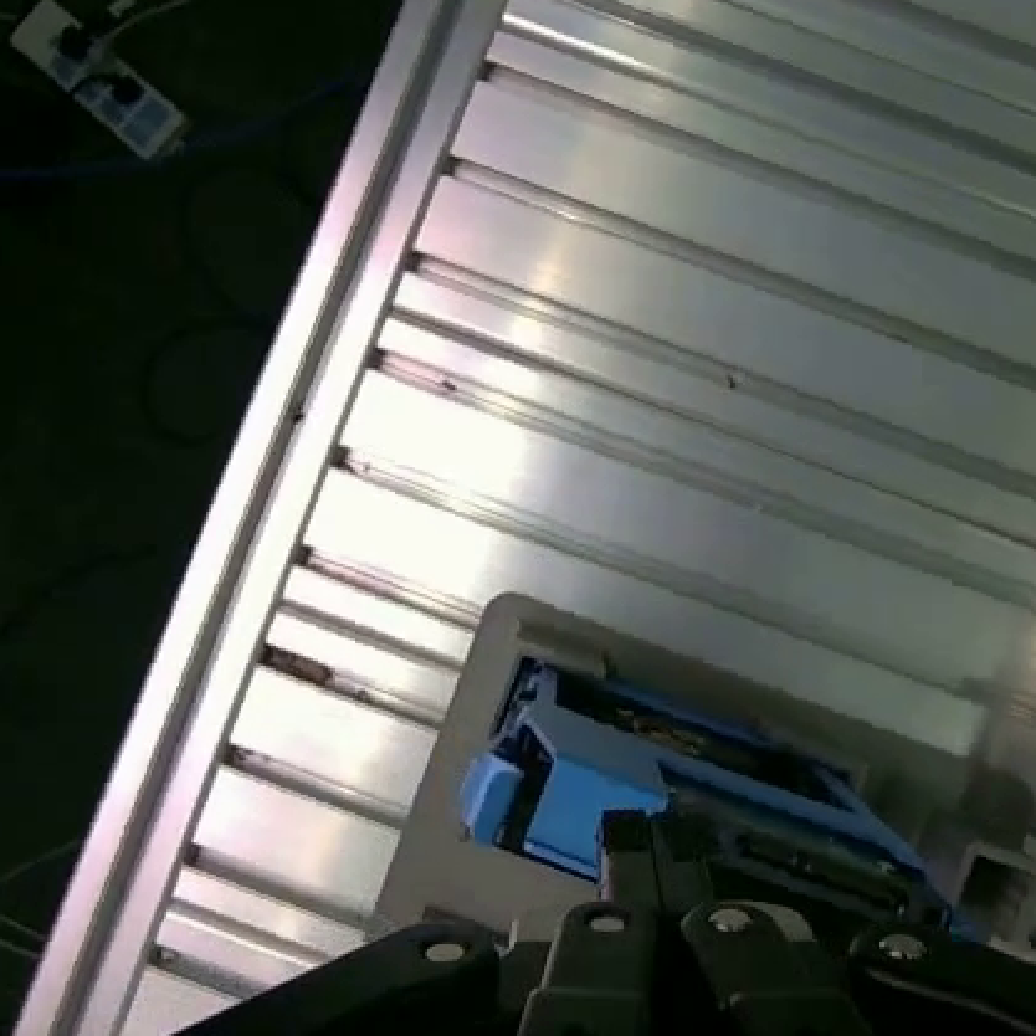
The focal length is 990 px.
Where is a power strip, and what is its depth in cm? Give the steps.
Position in the image: (98, 75)
Edges: (31, 12), (180, 143)
Apparent size = sqrt((180 - 31)^2 + (143 - 12)^2) = 198 px
Real size: about 24.5 cm
Distance from the camera = focal length * real size / apparent size = 990 * 24.5 / 198 = 122.5 cm
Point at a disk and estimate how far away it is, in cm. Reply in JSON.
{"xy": [654, 766], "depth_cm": 23.8}
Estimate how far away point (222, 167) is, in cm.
120.4
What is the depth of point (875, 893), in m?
0.219
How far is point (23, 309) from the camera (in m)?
1.196
